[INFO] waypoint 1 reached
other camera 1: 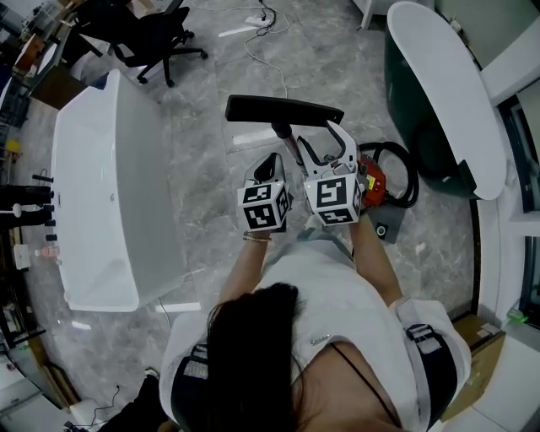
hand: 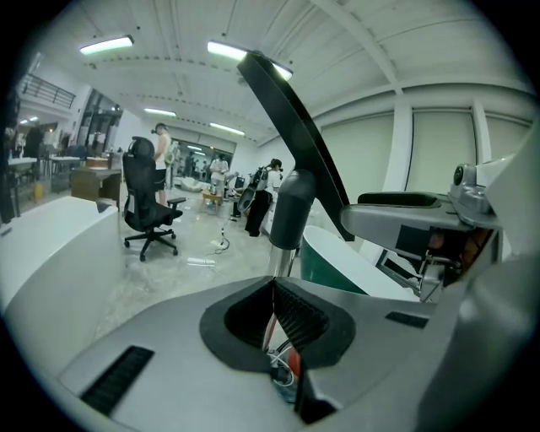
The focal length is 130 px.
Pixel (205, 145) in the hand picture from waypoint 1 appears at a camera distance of 4.3 meters.
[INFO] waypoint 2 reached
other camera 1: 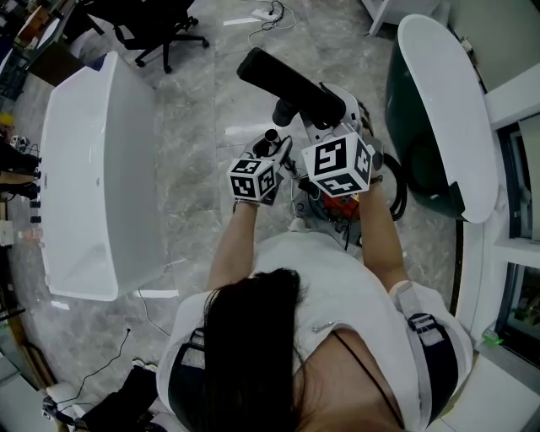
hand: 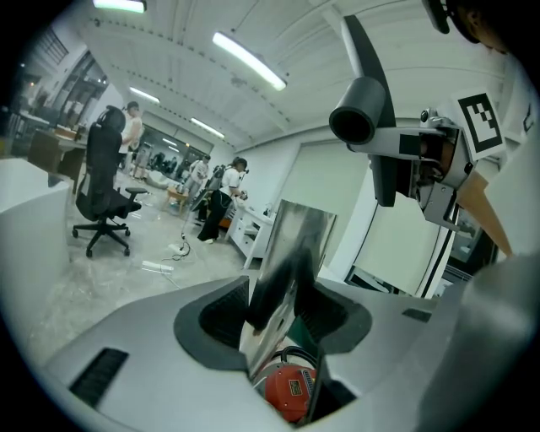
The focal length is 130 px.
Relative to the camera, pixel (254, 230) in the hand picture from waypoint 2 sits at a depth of 1.8 meters.
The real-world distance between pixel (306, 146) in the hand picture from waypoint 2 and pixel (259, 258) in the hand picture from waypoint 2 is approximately 2.5 meters.
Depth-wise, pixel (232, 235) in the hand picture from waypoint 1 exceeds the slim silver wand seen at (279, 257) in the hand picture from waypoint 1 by 2.0 meters.
